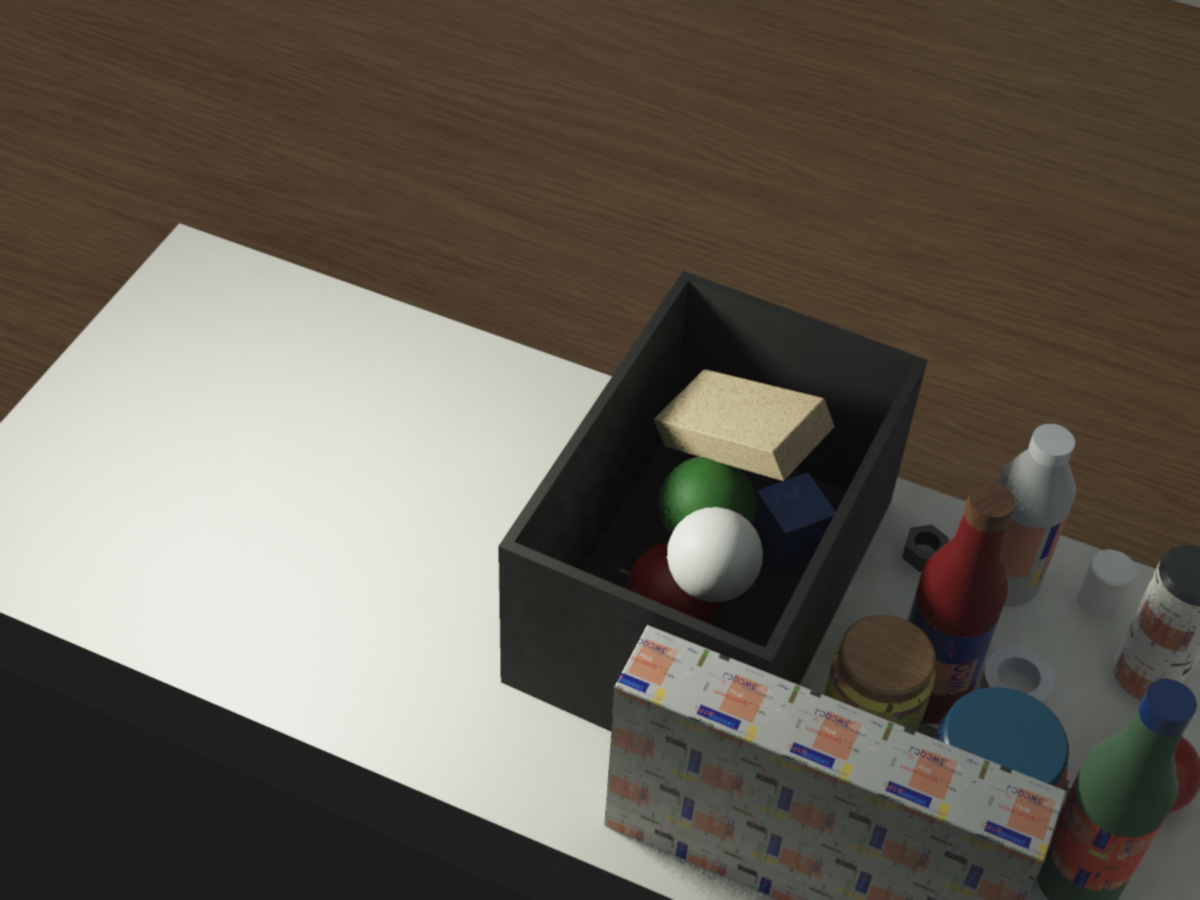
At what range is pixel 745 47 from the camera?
336.1 centimetres

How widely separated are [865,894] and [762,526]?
1.100ft

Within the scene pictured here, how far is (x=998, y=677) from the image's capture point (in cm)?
131.8

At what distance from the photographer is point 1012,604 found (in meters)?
1.38

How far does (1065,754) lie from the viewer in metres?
1.15

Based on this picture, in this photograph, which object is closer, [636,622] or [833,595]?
[636,622]

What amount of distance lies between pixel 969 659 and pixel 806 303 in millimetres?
1725

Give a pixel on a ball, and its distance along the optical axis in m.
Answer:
[715,554], 1.218 m

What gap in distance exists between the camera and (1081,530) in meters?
2.64

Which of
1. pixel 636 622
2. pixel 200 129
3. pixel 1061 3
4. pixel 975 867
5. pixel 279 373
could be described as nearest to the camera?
pixel 975 867

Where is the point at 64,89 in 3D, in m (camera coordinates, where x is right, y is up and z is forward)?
(-0.971, 0.654, 3.214)

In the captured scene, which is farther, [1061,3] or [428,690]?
[1061,3]

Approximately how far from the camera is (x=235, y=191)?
10.023ft

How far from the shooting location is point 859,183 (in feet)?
10.25

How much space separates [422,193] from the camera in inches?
120.78

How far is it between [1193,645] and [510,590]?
0.49m

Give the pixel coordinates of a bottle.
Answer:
[1118,800]

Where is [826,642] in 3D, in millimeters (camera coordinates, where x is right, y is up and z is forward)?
(173, -147, 1356)

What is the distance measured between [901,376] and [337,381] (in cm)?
48.5
